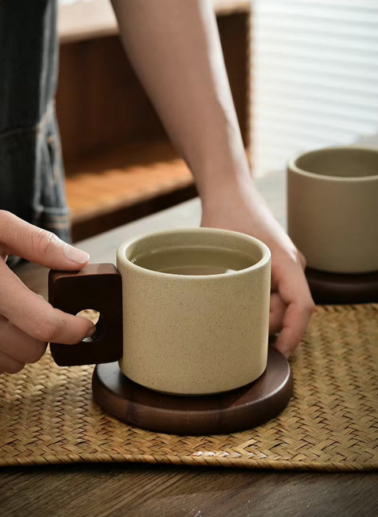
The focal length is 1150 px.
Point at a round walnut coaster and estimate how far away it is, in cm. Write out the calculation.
Position in the image: (196, 407)
Edge pixels: (99, 403), (289, 398)
Span in pixels = sqrt((289 - 99)**2 + (403 - 398)**2) = 190 px
Real span ~ 10.8 cm
Distance = focal length * real span / span in pixels = 1150 * 10.8 / 190 = 65.4 cm
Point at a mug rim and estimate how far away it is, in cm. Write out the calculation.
Position in the image: (196, 230)
Edge pixels: (117, 252), (270, 253)
Span in pixels = sqrt((270 - 117)**2 + (253 - 252)**2) = 153 px
Real span ~ 8.8 cm
Distance = focal length * real span / span in pixels = 1150 * 8.8 / 153 = 66.1 cm
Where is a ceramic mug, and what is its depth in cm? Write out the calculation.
Position in the image: (173, 314)
Edge pixels: (50, 302), (268, 316)
Span in pixels = sqrt((268 - 50)**2 + (316 - 302)**2) = 218 px
Real span ~ 12.1 cm
Distance = focal length * real span / span in pixels = 1150 * 12.1 / 218 = 63.8 cm
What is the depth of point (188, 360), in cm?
63.3
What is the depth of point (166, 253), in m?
0.693
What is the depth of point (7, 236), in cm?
65.8
